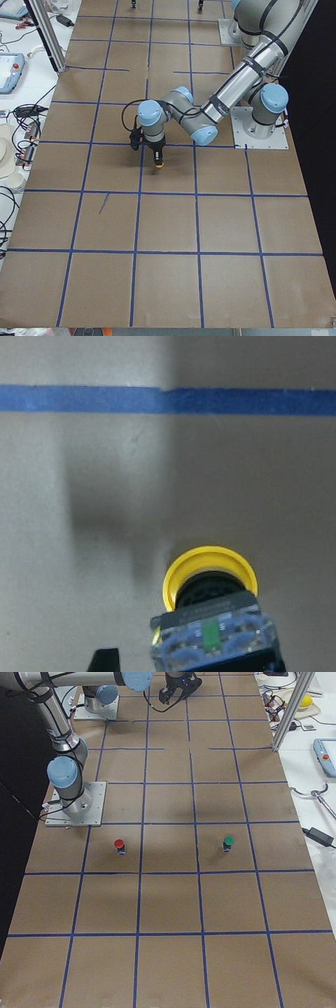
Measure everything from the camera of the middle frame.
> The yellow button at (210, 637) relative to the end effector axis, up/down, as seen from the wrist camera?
Just 1.7 centimetres up.
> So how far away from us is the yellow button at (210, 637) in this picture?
14.1 centimetres, roughly.
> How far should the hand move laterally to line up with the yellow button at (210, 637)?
Approximately 0.7 centimetres to the left.
